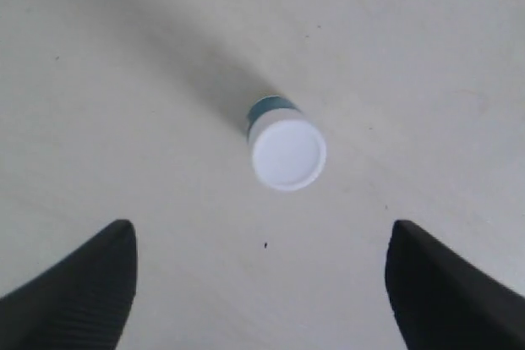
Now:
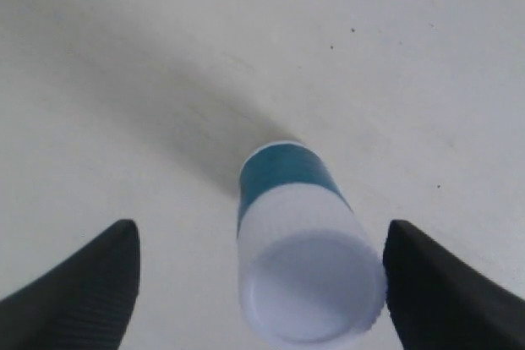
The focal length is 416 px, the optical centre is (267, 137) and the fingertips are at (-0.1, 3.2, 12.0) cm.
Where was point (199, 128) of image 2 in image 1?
[223, 86]
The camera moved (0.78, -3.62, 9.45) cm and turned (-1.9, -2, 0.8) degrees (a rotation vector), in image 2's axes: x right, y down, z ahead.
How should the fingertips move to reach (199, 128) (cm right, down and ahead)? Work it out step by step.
Same point in image 1: (223, 86)
Lens distortion: small
Without the rotation = (223, 86) rotated by (1.9, 2, -0.8) degrees = (237, 73)
Disparity in y = 73 - 128 = -55 px
Pixels from centre = 73 - 137 = -64 px
Depth = (focal length * move down - pixels from centre * move ahead) / disparity = (416 * (-3.62) - (-64) * 9.45) / (-55) = (-1505.92 - (-604.8)) / (-55) = -901.12 / (-55) = 16.4 cm
Right of the camera = (x - centre x) * depth / focal length = (199 - 267) * 16.4 / 416 = -2.7 cm
Down from the camera = (y - centre y) * depth / focal length = (128 - 137) * 16.4 / 416 = -0.4 cm
From the fingertips = (right, down, depth) - fingertips = (-2.7, -0.4, 16.4) - (-0.1, 3.2, 12.0) = (-2.6, -3.6, 4.4) cm
Between the fingers? no
